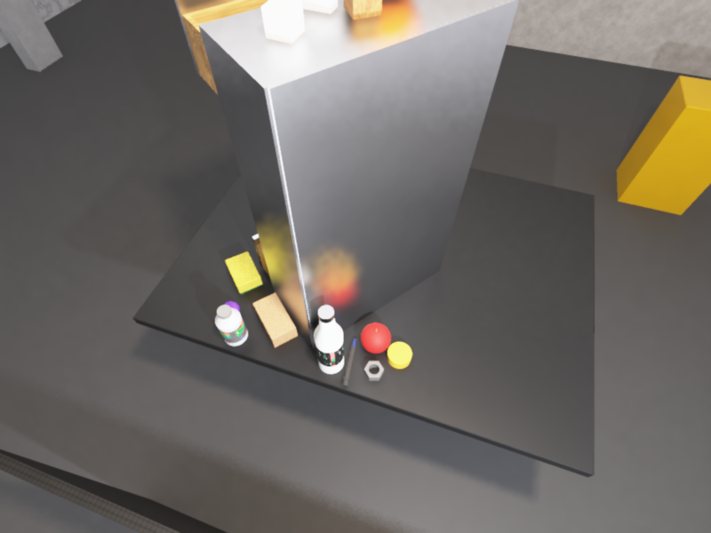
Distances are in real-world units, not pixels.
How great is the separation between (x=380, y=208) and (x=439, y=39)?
11.08 inches

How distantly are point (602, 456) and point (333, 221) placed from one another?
54.89 inches

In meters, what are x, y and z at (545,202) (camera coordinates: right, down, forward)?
(0.583, -0.198, 1.272)

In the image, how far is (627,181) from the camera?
6.950 ft

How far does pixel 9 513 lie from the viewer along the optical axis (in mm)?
1340

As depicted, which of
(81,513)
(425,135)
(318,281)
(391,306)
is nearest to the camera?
(425,135)

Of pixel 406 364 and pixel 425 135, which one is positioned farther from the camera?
pixel 406 364

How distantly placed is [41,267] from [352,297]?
5.763 ft

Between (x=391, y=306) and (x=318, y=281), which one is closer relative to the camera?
(x=318, y=281)

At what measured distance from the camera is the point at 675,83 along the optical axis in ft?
6.186

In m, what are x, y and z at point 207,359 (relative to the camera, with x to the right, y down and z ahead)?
(-0.591, 0.371, 1.653)

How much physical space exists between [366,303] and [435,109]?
19.02 inches

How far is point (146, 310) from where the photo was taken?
104.1cm

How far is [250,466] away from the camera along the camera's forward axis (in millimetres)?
1424

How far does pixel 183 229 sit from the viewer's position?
205.2 cm

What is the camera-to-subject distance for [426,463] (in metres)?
1.433

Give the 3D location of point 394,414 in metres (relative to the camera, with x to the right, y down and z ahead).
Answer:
(0.143, 0.547, 1.530)

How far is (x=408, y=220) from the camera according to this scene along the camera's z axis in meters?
0.827

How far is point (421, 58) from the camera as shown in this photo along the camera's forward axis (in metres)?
0.549

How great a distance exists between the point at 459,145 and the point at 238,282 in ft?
2.043

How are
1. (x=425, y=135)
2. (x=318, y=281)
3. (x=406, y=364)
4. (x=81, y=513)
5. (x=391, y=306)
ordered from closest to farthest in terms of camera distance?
(x=425, y=135) < (x=318, y=281) < (x=406, y=364) < (x=391, y=306) < (x=81, y=513)

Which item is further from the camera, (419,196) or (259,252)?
(259,252)

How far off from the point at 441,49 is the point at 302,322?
1.968 ft
